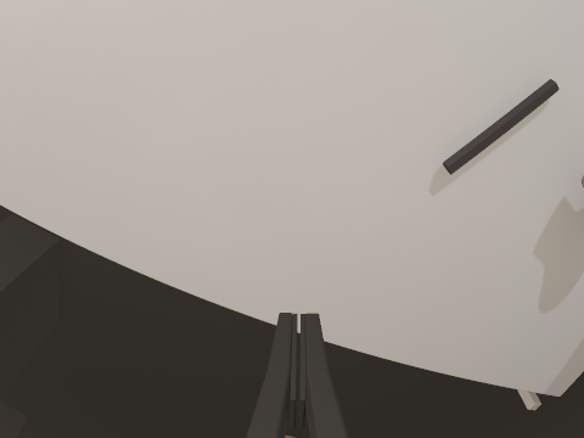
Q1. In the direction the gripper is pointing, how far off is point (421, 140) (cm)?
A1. 8 cm ahead.

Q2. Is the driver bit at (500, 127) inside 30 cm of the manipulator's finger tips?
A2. Yes

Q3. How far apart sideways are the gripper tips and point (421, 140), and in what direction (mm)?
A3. Probably 60 mm to the right.

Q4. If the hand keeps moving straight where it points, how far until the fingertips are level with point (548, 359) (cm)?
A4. Point (548, 359) is 7 cm ahead.

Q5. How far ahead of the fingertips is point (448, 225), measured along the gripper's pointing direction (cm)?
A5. Approx. 8 cm.

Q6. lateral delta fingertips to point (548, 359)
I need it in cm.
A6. That's 20 cm to the right.

